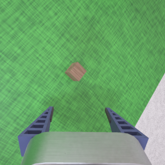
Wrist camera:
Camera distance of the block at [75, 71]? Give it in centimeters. Roughly 22.5 cm
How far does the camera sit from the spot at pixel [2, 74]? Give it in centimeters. Roughly 19.3 cm
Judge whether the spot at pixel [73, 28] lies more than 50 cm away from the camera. Nope
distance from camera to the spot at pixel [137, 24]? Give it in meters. Roughly 0.323 m
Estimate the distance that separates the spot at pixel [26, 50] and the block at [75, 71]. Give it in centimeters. Roughly 8.8 cm
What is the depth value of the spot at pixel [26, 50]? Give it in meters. Roughly 0.208 m
